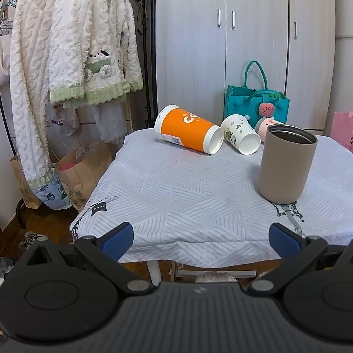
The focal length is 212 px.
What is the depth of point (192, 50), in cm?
90.4
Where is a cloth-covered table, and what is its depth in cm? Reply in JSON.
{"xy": [196, 198], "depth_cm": 30.8}
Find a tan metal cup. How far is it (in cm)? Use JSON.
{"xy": [286, 164], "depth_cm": 26.6}
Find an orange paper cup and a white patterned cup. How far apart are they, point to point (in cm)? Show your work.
Orange paper cup: pixel (188, 130), depth ≈ 42.5 cm
White patterned cup: pixel (240, 132), depth ≈ 42.9 cm
Offset across the image ≈ 10.8 cm
Depth offset = 42.9 − 42.5 = 0.4 cm
Distance = √(offset across the image² + depth offset²) = √(10.8² + 0.4²) = 10.8 cm
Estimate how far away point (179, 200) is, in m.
0.31
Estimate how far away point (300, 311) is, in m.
0.04
